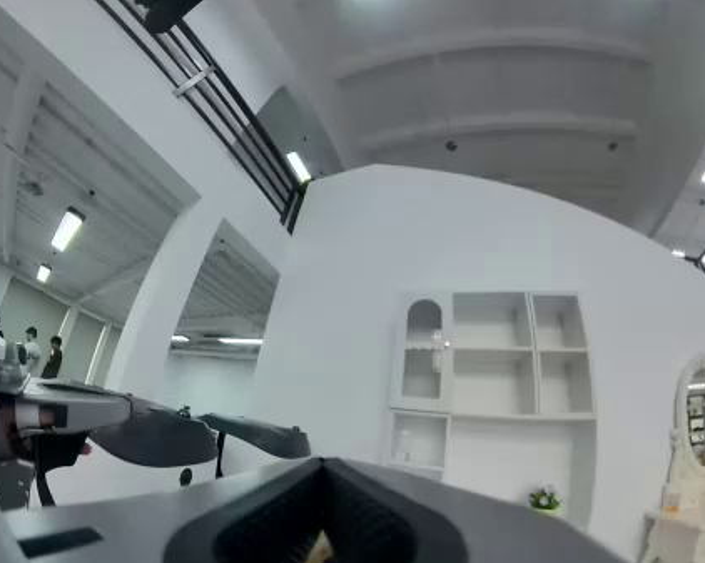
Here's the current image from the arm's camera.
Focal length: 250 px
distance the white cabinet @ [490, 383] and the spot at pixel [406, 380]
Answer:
Roughly 0.51 m
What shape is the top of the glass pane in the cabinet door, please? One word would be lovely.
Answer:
Arched
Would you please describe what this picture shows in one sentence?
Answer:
A wide-angle view looks up in a bright indoor space with white walls, a white shelving unit holding a small potted plant, an oval mirror at the right edge, a black railing above, grey and black equipment in the foreground, and people in the background on the left.
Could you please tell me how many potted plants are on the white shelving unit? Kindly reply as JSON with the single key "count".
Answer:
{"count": 1}
